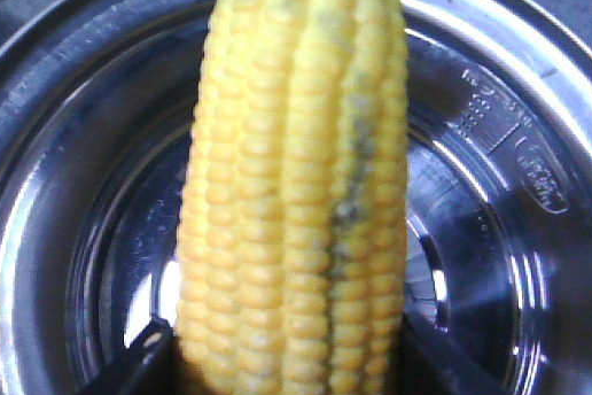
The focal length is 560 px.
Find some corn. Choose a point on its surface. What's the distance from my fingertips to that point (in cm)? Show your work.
Where the fingertips would meet: pixel (284, 357), depth ≈ 11.7 cm
Corn: pixel (290, 237), depth ≈ 9.6 cm
Forward = object depth - fingertip depth = 9.6 - 11.7 = -2.1 cm
Right of the fingertips ≈ 0.1 cm
Down from the fingertips ≈ -2.6 cm
Straight-line distance = √(forward² + right² + down²) = √((-2.1)² + 0.1² + (-2.6)²) = 3.3 cm
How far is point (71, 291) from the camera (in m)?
0.215
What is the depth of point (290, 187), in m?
0.096
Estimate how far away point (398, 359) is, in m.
0.104
